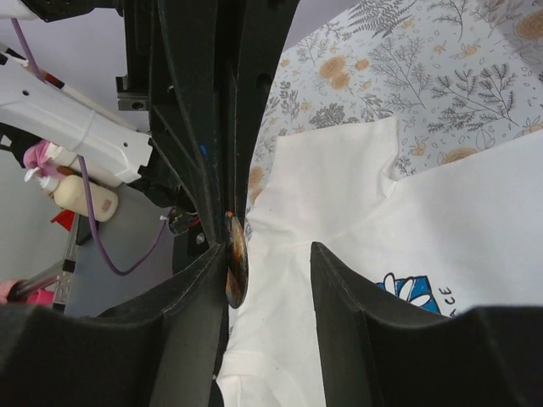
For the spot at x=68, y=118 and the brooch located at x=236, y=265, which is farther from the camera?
The spot at x=68, y=118.

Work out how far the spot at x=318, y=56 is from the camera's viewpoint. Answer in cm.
57.2 centimeters.

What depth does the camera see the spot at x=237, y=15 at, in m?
0.131 meters.

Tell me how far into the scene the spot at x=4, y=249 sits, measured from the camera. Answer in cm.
194.1 centimeters.

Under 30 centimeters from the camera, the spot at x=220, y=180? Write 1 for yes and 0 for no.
1

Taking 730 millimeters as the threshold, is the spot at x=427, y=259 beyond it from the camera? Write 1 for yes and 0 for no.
0

